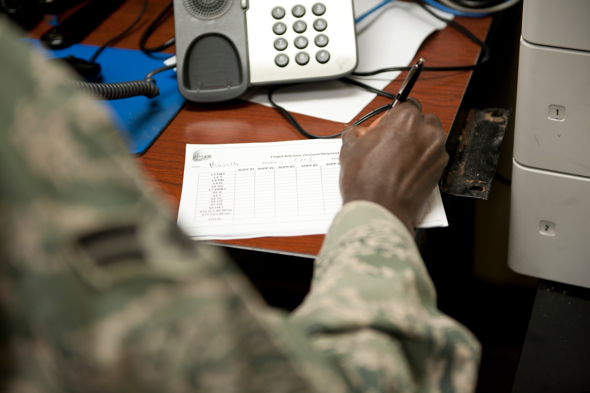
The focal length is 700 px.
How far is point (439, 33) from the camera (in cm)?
77.1
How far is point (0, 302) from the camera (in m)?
0.344
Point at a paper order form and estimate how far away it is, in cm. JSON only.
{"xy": [268, 190], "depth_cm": 58.9}
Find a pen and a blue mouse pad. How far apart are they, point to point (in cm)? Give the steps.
Pen: at (407, 83), depth ≈ 60.8 cm
Blue mouse pad: at (132, 109), depth ≈ 70.6 cm
Difference across the image ≈ 26.1 cm
Depth difference = 70.6 - 60.8 = 9.8 cm
Total distance = √(difference across the image² + depth difference²) = √(26.1² + 9.8²) = 27.9 cm
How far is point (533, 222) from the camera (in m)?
0.692
